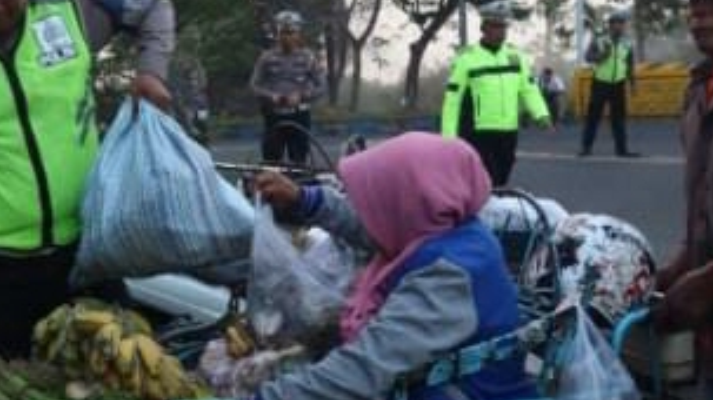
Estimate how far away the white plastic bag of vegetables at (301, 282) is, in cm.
354.7
